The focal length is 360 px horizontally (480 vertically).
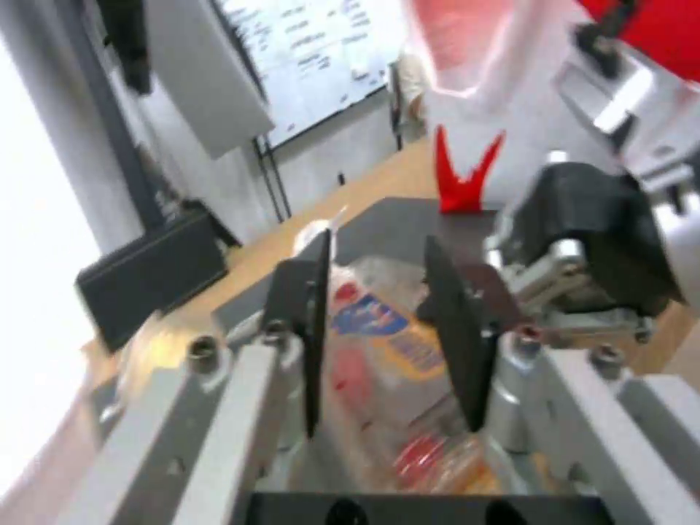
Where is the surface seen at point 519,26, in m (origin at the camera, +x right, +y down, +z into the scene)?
(0.119, -0.124, 0.245)

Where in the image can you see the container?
(379,342)

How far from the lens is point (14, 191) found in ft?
1.838

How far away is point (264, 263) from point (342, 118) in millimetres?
2658

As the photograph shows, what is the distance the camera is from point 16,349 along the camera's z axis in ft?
1.896

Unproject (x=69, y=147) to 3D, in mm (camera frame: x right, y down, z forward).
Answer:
(-544, -169, 677)

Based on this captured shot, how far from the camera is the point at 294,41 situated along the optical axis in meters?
2.618

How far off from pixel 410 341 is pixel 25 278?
2.198 ft

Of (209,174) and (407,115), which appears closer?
(407,115)

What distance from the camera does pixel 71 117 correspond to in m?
0.759

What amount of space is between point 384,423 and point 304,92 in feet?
9.000

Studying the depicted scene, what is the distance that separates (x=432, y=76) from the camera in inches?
10.87

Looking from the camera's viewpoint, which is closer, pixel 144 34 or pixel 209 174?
pixel 144 34

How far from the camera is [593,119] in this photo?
0.151 meters

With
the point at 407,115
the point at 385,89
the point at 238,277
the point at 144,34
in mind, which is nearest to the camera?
the point at 238,277

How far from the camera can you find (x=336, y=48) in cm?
278.3

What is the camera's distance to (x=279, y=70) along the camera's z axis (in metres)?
2.599

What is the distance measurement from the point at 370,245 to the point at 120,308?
0.373m
